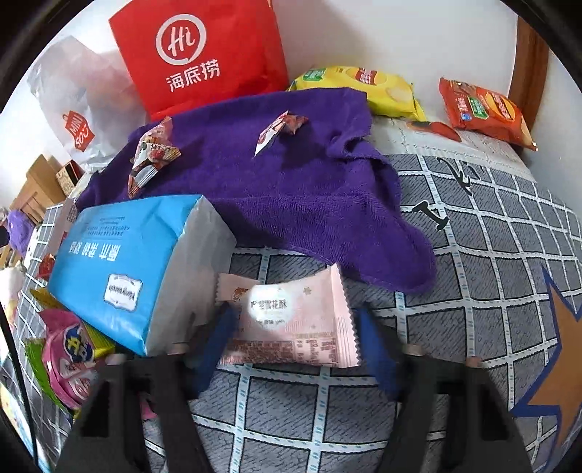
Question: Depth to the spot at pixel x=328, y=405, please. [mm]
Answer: The depth is 94 millimetres.

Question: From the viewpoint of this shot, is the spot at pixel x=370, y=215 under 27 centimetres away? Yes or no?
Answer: Yes

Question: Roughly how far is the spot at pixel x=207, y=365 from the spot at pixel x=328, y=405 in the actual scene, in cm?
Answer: That's roughly 6.6 centimetres.

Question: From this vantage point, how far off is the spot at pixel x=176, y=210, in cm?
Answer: The depth is 10.2 centimetres.

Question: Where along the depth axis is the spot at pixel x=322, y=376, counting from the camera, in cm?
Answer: The spot at pixel x=322, y=376 sits about 10.3 centimetres away.

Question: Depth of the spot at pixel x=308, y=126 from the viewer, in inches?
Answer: I'd estimate 8.7 inches.

